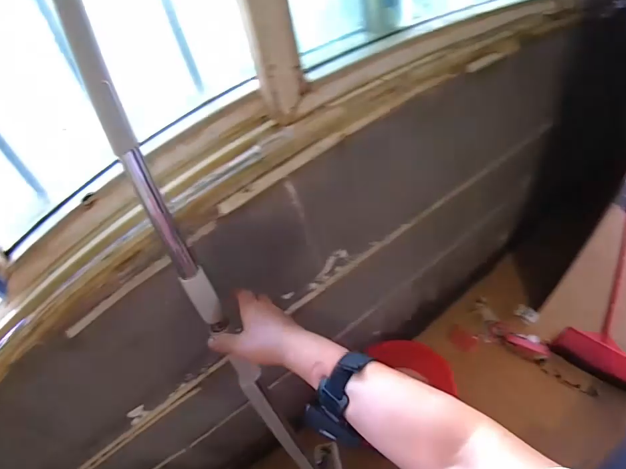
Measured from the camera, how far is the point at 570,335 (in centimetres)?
112.9

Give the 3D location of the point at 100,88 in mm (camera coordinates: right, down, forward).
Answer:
(-195, -138, 325)

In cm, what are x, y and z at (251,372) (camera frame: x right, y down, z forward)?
(-9.5, 20.5, 58.9)

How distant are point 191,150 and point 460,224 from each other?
71.2 centimetres

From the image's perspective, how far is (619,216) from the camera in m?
1.38

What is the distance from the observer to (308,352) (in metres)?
0.39

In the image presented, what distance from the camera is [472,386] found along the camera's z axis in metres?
1.14

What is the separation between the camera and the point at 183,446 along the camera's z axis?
0.85 metres

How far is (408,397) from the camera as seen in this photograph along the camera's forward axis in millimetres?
317

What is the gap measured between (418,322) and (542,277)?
0.77 metres

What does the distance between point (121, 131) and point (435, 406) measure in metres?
0.38

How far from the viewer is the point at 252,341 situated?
1.417 ft

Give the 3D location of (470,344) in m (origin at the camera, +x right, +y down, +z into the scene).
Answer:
(0.504, 0.349, 1.216)

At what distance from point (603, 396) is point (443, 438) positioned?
118.0cm

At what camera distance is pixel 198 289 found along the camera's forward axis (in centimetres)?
47.9

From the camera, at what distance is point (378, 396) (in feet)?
1.09
